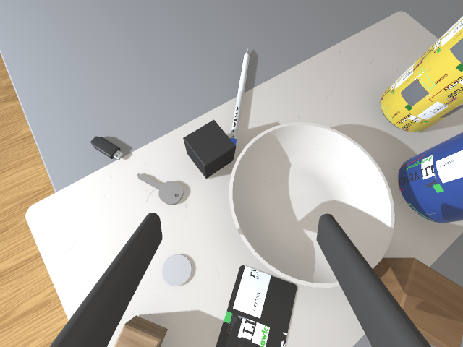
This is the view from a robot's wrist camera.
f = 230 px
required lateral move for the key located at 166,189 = left
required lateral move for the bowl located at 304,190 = right
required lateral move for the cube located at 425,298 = right
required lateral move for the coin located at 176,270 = left
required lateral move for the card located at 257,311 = right
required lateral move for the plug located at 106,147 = left
